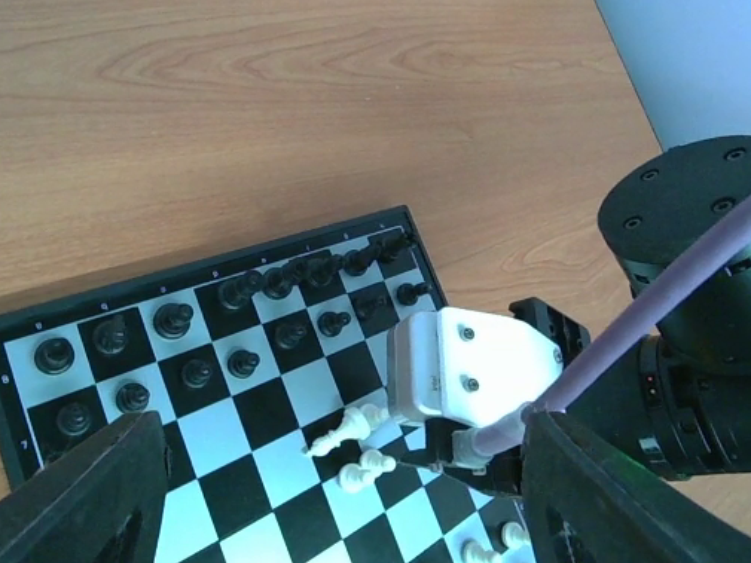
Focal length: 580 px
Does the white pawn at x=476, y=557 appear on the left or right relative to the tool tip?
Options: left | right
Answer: right
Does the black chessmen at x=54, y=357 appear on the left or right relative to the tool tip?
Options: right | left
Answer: left
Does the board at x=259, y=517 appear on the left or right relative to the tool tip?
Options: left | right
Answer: left
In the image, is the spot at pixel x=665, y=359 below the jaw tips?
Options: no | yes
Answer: no
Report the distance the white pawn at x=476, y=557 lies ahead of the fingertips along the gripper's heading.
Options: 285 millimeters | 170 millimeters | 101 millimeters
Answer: 170 millimeters
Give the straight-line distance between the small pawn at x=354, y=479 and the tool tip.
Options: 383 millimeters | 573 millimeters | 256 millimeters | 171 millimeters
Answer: 256 millimeters
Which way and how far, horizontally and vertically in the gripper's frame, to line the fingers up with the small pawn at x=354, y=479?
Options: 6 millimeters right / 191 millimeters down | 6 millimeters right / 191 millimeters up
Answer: 6 millimeters right / 191 millimeters down
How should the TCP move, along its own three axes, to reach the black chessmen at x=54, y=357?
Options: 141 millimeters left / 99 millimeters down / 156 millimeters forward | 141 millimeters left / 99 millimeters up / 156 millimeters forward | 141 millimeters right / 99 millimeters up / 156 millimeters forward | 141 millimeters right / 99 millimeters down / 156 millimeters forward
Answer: 141 millimeters left / 99 millimeters down / 156 millimeters forward
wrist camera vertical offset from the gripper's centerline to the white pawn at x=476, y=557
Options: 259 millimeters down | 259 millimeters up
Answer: 259 millimeters down
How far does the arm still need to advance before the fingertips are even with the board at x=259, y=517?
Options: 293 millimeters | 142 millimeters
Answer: 142 millimeters
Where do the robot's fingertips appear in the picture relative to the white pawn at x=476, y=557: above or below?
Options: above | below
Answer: above
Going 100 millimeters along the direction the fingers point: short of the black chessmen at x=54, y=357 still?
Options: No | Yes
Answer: Yes
